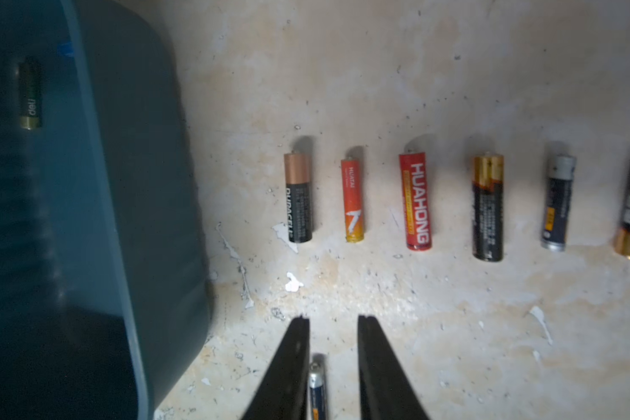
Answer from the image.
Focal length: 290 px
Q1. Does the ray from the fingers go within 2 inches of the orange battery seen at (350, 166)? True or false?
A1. True

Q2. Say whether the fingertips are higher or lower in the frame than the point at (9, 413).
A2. Higher

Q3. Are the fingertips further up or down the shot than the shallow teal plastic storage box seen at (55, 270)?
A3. Down

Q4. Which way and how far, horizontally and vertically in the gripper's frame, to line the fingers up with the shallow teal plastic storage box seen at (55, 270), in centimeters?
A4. 21.5 centimeters left, then 7.8 centimeters down

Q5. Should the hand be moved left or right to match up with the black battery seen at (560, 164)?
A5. Right

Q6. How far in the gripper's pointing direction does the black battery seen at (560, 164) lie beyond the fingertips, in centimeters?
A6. ~5.9 centimeters

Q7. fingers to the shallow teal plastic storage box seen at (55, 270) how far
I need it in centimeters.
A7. ~25.2 centimeters

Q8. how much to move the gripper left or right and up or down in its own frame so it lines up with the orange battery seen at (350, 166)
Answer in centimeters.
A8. 1.1 centimeters right, then 2.1 centimeters up

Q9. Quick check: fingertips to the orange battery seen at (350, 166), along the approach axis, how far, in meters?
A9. ~0.077 meters

